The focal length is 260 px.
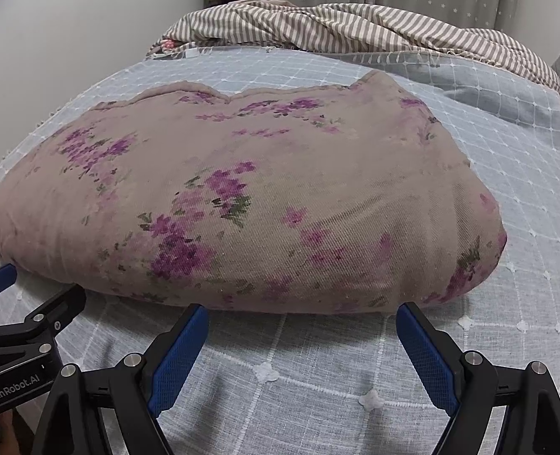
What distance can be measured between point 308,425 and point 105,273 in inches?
6.55

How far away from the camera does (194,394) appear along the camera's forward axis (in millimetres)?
146

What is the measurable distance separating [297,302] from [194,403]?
0.346 ft

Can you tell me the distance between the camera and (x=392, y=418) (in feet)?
0.416

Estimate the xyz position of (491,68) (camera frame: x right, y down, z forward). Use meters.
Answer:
(0.623, -0.493, 0.469)

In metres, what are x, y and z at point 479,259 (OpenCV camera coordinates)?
(0.134, 0.022, 0.137)

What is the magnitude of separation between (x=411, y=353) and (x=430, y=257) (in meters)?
0.069

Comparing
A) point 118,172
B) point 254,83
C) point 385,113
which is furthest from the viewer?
point 254,83

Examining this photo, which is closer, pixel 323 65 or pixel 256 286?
pixel 256 286

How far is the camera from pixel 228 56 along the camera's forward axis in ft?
2.398

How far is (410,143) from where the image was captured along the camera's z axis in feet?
0.564

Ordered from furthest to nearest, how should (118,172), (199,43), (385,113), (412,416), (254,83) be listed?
(199,43) > (254,83) > (385,113) > (118,172) > (412,416)

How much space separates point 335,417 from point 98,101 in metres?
0.800

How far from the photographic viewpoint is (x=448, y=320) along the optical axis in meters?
0.172

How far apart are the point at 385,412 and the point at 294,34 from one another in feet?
3.241

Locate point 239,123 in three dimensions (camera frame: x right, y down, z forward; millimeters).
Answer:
(-37, -91, 215)

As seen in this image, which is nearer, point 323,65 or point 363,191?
point 363,191

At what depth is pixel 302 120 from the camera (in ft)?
0.679

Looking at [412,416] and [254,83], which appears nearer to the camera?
[412,416]

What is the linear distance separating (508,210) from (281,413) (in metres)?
0.368

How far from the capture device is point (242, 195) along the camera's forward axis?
147 mm

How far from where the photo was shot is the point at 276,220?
0.464 ft

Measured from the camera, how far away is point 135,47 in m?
1.223
